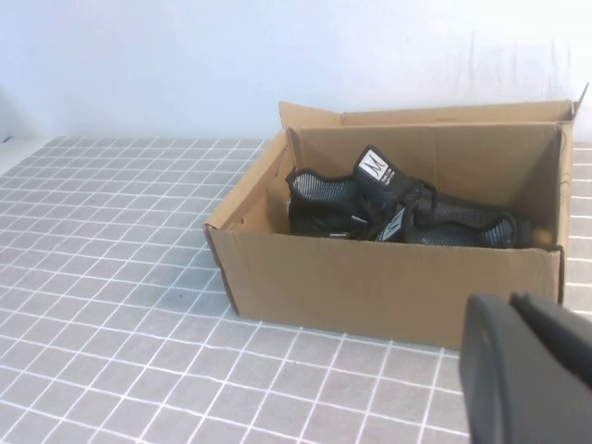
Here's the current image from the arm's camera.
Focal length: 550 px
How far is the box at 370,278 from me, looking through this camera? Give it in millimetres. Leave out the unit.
500

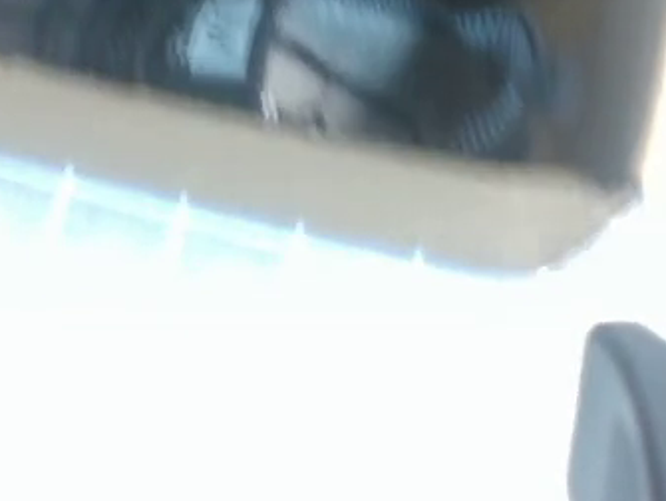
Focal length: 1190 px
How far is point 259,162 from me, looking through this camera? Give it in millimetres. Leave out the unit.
394

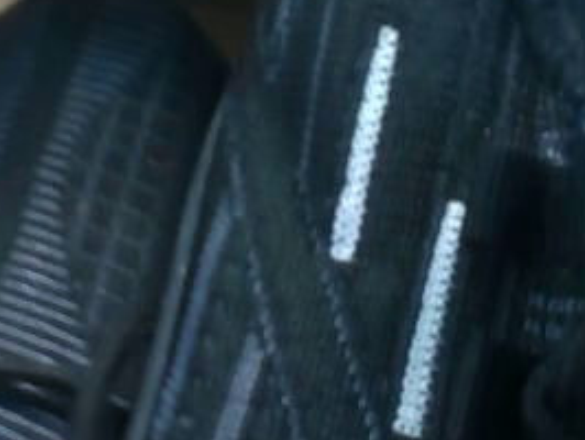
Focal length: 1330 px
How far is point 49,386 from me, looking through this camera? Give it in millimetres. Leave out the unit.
204

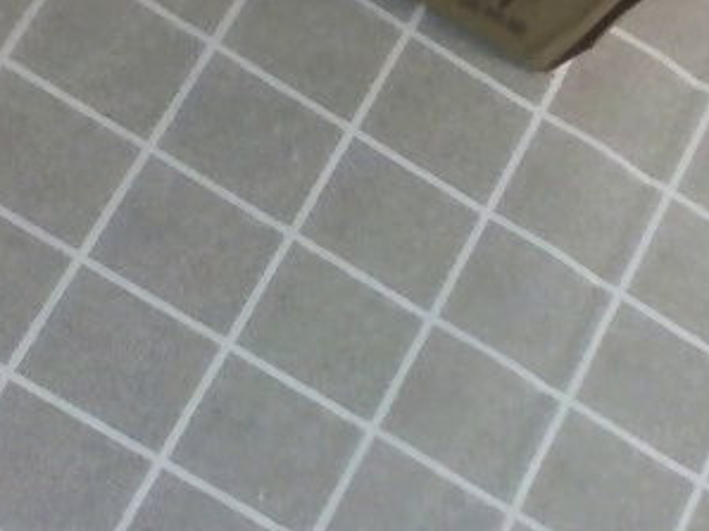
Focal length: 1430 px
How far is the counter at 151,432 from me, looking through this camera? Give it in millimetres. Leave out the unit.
392

